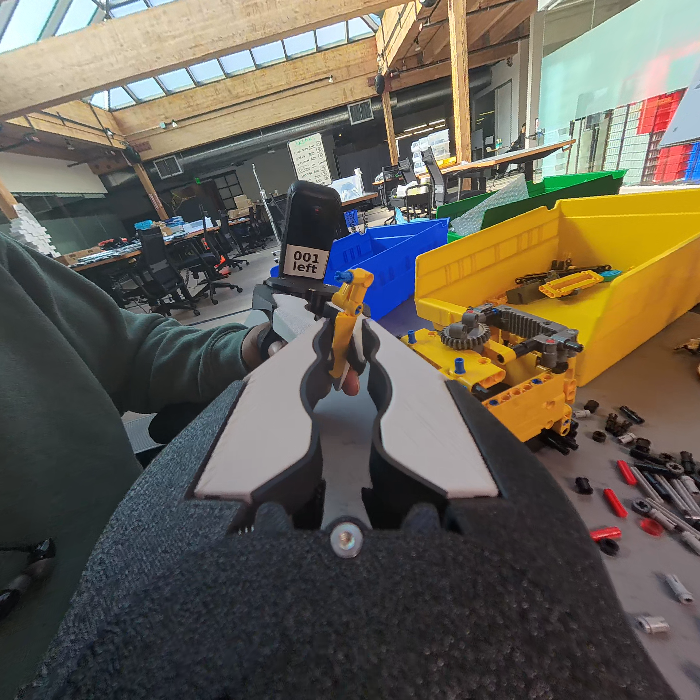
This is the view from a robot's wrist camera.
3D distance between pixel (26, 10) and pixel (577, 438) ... 7.309 metres.
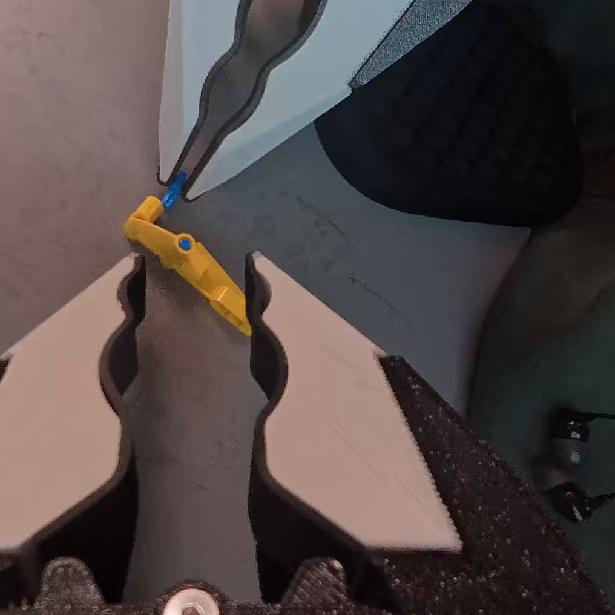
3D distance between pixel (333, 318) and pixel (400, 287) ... 0.132 metres.
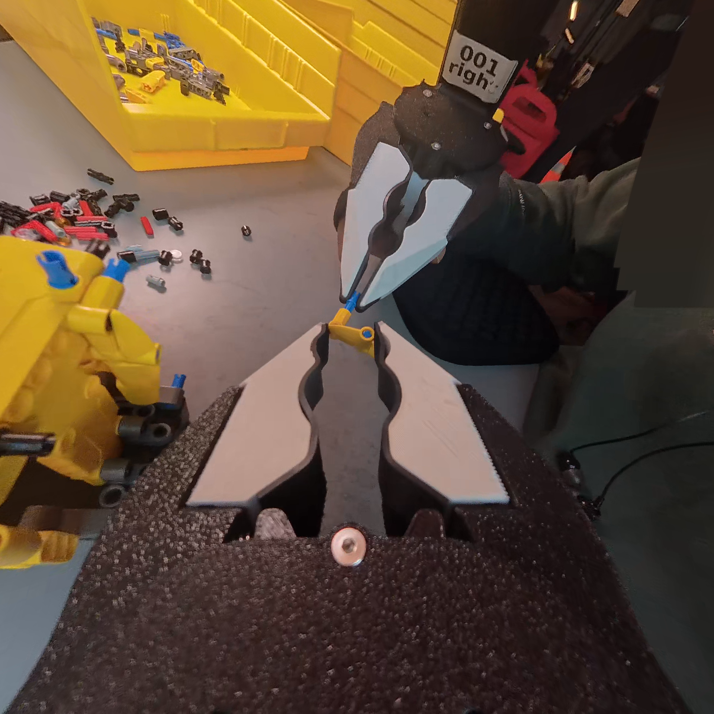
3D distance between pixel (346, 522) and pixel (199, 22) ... 0.568 metres.
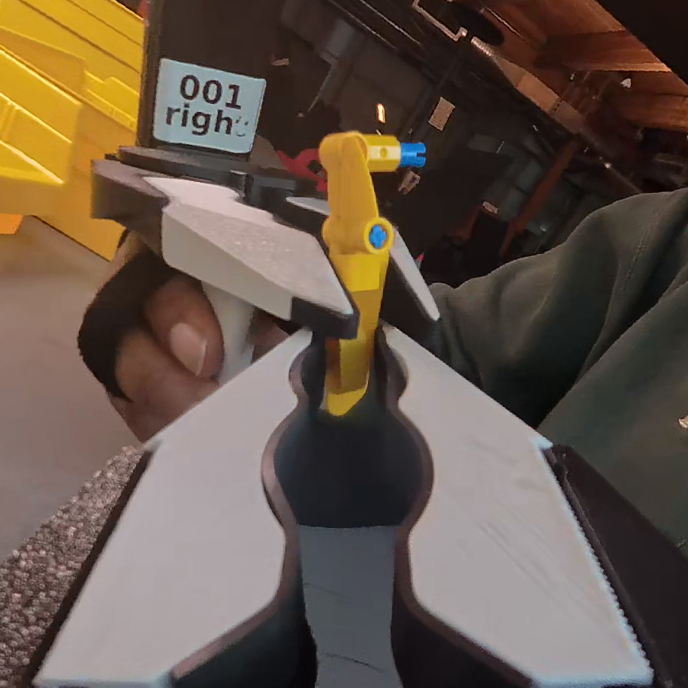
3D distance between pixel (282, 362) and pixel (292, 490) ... 0.198 metres.
